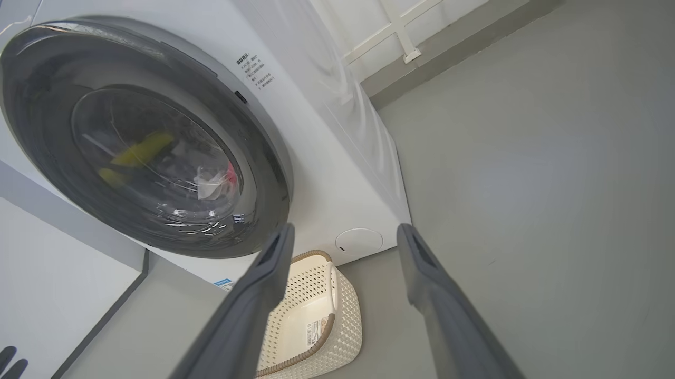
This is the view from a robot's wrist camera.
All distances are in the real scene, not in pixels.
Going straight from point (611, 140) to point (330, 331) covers 588mm.
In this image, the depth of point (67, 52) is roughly 288mm.
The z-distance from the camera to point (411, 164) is 725mm.
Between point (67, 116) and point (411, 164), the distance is 714mm.
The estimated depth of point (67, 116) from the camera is 379mm.
